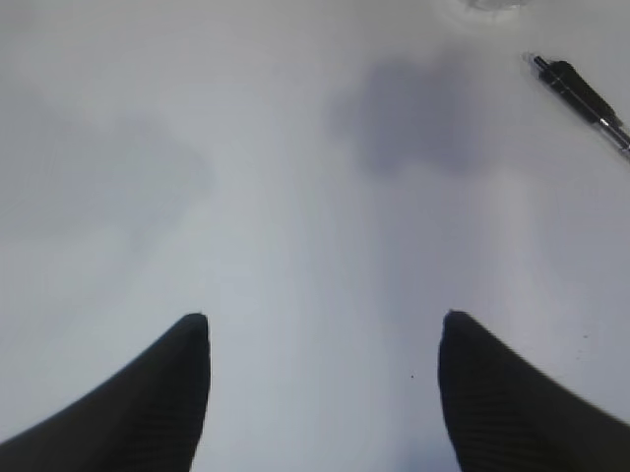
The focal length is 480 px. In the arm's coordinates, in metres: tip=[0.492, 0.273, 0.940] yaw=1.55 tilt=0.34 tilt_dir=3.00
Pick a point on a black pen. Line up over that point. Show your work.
Black pen: pixel (558, 74)
Going straight down, the gripper lands at: (307, 265)
Gap right in the picture ≈ 0.144 m
Gap up in the picture ≈ 0.112 m
Picture right, in the arm's axes = (cos(yaw), sin(yaw)) = (cos(1.55), sin(1.55)) = (0.021, 1.000)
Picture up, in the arm's axes = (-sin(yaw), cos(yaw)) = (-1.000, 0.021)
Move = gap right × picture right + gap up × picture up = 0.144 × (0.021, 1.000) + 0.112 × (-1.000, 0.021) = (-0.109, 0.146) m
Goal = tip + move = (0.492, 0.273) + (-0.109, 0.146) = (0.383, 0.419) m
Length of the move = √((-0.109)² + 0.146²) = 0.182 m
Lined up to begin with (within 0.02 m)? 0.182 ≥ 0.02, so no
